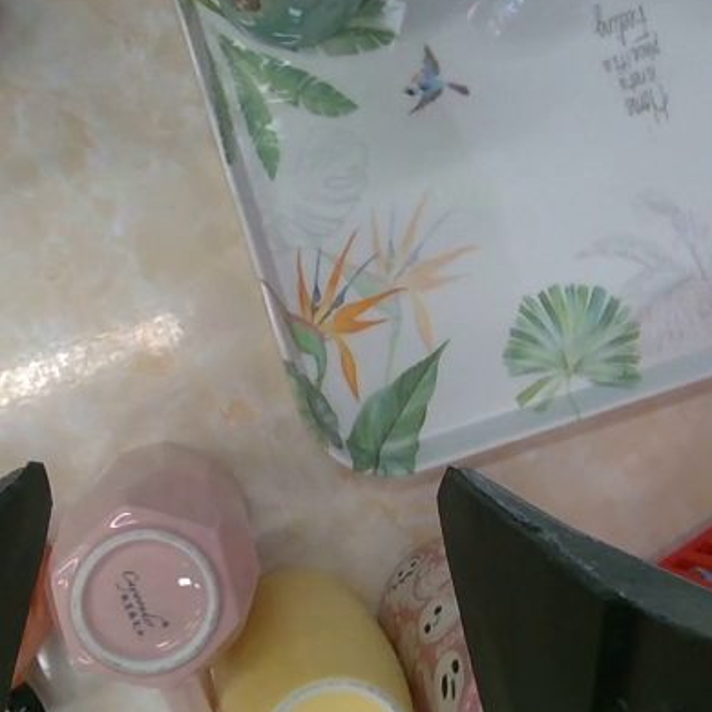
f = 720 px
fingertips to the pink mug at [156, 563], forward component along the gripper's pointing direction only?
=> approximately 1.0 inches
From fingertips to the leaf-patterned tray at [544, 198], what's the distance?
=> approximately 10.7 inches
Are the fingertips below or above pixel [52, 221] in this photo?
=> below
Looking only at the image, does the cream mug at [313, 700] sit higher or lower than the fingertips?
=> lower
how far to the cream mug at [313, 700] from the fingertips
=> approximately 5.2 inches
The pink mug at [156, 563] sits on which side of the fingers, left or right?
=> left
